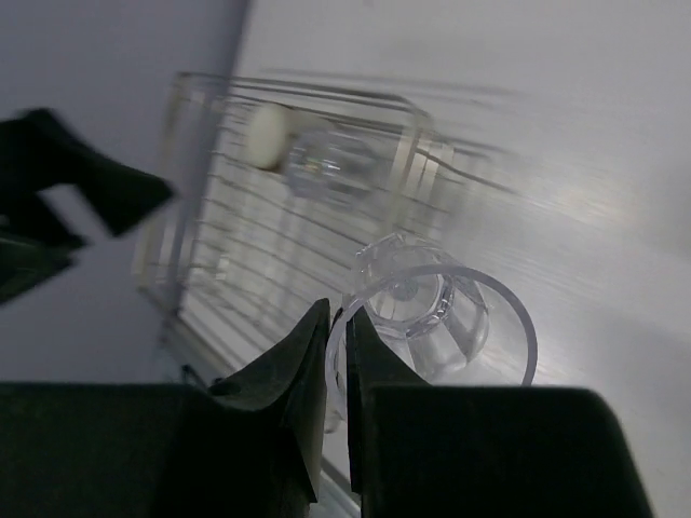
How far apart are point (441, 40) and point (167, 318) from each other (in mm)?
614

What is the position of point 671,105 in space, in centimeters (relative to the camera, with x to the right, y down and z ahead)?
(22.2, -10.6, 29.3)

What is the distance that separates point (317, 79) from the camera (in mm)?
525

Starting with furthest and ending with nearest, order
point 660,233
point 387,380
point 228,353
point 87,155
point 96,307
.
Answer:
point 96,307
point 228,353
point 660,233
point 87,155
point 387,380

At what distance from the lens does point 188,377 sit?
65.8 centimetres

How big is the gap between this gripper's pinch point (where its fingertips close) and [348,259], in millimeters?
332

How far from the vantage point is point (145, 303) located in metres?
0.730

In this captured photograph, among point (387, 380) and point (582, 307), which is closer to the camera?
point (387, 380)

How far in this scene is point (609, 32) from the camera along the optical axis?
12.56 inches

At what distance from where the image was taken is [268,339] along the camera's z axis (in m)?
0.566

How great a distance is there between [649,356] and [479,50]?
0.956 ft

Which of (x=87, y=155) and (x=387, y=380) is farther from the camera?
(x=87, y=155)

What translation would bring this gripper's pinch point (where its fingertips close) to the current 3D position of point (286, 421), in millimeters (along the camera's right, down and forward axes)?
(-3, 2, -97)

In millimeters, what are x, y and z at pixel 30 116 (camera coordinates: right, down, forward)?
(-214, -93, 277)

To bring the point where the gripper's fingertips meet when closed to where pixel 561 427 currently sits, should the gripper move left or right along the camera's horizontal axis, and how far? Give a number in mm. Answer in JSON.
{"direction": "right", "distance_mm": 21}

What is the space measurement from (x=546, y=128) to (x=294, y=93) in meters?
0.326

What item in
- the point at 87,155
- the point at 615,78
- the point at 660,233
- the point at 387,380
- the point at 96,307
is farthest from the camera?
the point at 96,307

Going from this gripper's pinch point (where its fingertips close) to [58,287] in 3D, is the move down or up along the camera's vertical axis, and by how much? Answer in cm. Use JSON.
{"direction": "down", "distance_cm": 2.8}

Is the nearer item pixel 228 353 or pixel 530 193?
pixel 530 193

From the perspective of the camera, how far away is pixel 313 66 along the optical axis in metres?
0.530

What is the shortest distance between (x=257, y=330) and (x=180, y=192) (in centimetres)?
29.1

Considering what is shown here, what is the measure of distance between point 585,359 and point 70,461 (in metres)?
0.359

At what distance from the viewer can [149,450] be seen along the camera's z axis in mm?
30

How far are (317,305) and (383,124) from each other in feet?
1.178

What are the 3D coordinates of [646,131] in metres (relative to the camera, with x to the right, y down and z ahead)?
(0.210, -0.090, 0.302)

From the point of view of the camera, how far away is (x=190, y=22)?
0.634 meters

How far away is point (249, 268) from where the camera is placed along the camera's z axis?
598 millimetres
